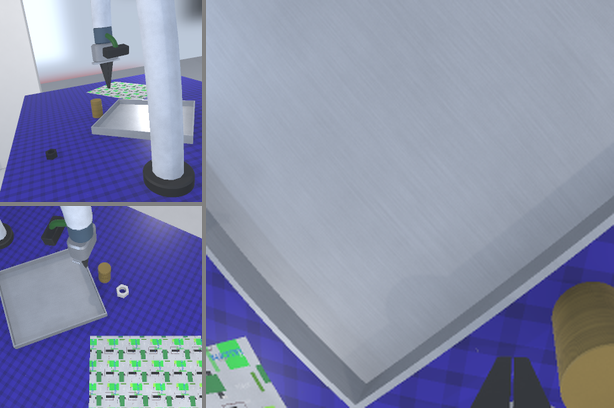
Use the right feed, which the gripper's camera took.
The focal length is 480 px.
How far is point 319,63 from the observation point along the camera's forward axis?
0.204m

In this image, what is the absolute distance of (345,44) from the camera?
0.654 feet

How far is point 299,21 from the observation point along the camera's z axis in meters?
0.202

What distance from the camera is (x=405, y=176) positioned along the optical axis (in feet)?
0.679

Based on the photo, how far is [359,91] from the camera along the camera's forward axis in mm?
203

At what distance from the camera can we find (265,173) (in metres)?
0.222

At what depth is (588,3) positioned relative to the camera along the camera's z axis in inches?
6.79

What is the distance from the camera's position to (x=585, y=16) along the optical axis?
6.85 inches
